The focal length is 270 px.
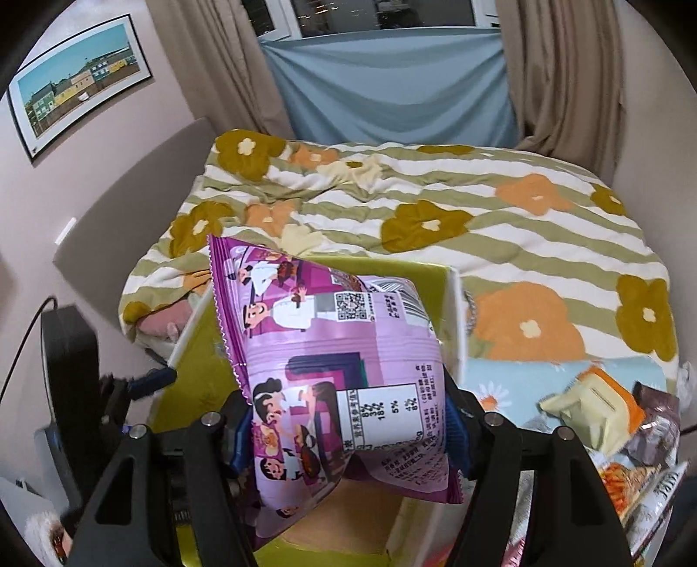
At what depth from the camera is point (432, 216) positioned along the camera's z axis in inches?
28.00

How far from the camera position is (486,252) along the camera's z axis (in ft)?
1.91

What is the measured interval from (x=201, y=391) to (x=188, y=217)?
893 mm

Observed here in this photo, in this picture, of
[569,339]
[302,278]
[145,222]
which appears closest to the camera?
[302,278]

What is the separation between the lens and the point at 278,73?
1.00m

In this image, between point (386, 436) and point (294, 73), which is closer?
point (386, 436)

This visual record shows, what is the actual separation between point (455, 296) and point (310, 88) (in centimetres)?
141.8

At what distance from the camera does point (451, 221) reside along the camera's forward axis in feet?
2.23

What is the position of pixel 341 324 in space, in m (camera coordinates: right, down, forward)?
(-0.002, 0.008, 0.077)

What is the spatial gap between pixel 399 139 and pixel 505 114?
602 millimetres

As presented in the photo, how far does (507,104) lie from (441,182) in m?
0.73

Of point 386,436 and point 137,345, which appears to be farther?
point 137,345

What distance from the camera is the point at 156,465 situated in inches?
2.10

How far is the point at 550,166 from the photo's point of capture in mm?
721

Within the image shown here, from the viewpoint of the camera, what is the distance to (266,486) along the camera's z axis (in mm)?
61

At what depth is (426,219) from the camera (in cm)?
70.7

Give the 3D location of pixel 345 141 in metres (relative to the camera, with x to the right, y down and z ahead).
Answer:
(-0.022, -0.871, 1.318)

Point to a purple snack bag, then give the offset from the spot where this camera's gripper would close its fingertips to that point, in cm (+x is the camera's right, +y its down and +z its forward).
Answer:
[331,367], offset (-0.6, -1.8, -5.9)

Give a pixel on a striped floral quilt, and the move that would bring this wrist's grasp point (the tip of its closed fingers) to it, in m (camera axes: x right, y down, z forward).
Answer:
[436,205], offset (0.258, -0.312, 0.609)
